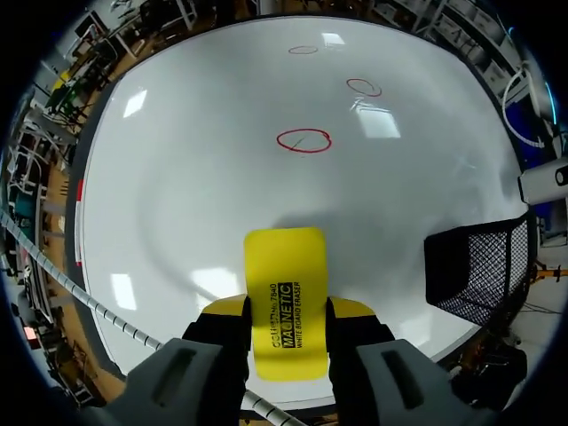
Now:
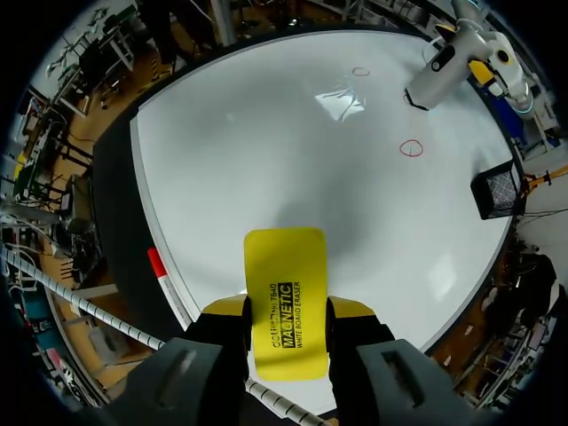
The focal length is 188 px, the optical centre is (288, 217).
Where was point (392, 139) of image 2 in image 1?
[273, 124]
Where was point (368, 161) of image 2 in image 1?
[216, 146]
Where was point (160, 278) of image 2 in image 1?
[77, 202]
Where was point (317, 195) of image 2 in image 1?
[153, 171]
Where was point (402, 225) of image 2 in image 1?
[217, 238]
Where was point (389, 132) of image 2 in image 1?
[275, 115]
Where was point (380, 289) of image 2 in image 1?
[169, 295]
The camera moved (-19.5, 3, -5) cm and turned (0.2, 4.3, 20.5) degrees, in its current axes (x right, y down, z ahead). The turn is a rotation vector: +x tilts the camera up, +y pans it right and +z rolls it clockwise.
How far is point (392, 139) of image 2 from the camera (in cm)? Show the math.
In image 1: (273, 124)
Lens distortion: too large to triangulate
Depth by eye ≈ 20.8 cm
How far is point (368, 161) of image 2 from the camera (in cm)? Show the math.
In image 1: (216, 146)
Lens distortion: too large to triangulate
Depth by eye ≈ 20.3 cm
